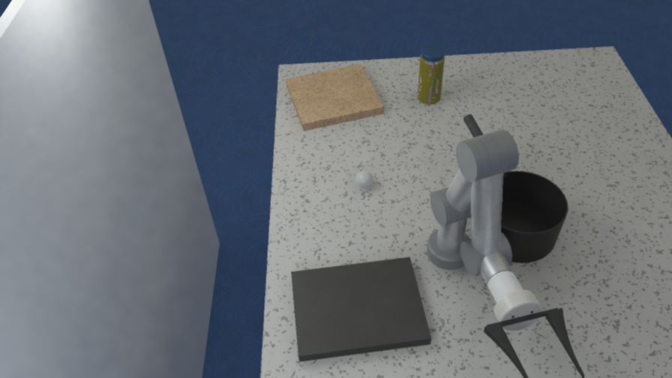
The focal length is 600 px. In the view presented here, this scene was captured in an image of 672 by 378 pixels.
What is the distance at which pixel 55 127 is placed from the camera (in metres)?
1.022

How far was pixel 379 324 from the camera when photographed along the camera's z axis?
1.098 m

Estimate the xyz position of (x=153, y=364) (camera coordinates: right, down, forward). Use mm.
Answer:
(-443, 427, 1461)

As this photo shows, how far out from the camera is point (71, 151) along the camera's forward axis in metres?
1.077

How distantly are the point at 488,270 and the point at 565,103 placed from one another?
2.181ft

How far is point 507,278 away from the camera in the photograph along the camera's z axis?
1062mm

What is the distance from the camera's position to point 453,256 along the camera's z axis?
1.182 metres

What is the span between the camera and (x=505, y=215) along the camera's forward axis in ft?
4.227

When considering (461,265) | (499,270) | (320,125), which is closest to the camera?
(499,270)

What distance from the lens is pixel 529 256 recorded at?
46.86 inches

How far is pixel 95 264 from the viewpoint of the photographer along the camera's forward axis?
45.46 inches

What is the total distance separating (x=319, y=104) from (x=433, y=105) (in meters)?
0.298

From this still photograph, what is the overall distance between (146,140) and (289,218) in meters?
0.453

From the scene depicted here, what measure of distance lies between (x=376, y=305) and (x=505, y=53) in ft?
3.060

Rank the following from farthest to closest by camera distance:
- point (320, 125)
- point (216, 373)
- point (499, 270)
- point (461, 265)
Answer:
point (216, 373) → point (320, 125) → point (461, 265) → point (499, 270)

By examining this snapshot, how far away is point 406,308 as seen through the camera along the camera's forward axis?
111.9cm

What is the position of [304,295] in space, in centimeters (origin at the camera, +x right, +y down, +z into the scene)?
(-5.9, 20.3, 114.9)

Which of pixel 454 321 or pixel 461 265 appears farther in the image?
pixel 461 265

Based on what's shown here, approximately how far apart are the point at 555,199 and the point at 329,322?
527 mm

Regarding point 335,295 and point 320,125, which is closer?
point 335,295

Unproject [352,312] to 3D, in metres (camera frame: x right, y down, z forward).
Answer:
(0.031, 0.229, 1.118)

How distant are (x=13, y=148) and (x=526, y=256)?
0.925 meters
